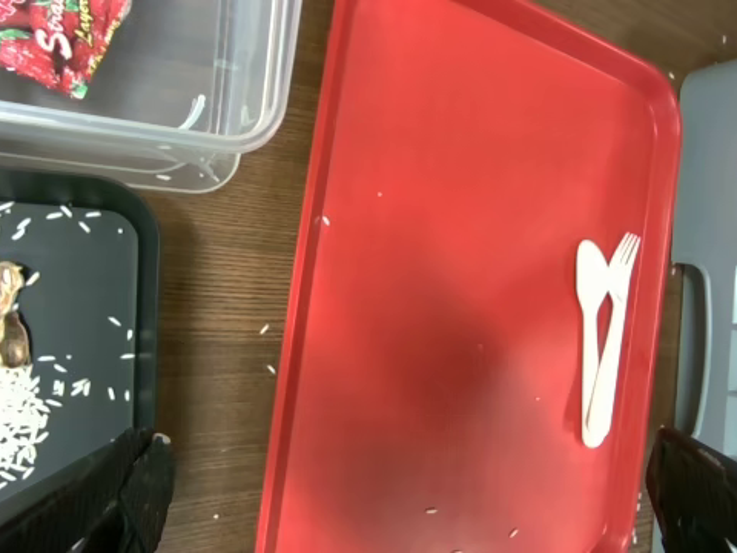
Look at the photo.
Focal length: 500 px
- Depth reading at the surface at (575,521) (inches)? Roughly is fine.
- 15 inches.
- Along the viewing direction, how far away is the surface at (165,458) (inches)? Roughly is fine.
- 4 inches.
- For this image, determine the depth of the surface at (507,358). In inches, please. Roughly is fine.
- 13 inches.
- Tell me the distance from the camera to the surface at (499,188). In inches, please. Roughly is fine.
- 13 inches.
